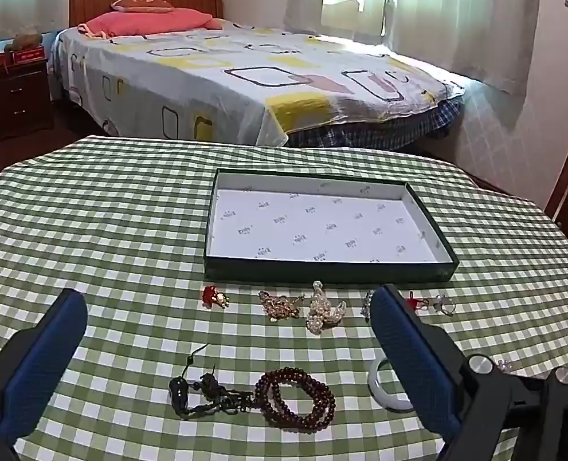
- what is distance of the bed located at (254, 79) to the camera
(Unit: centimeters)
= 93.1
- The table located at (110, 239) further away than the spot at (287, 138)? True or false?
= false
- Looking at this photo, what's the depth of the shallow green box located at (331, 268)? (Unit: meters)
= 0.406
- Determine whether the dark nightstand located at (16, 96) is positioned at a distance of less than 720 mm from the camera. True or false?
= false
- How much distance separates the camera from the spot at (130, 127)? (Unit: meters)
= 1.250
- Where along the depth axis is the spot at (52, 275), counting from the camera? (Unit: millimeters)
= 355
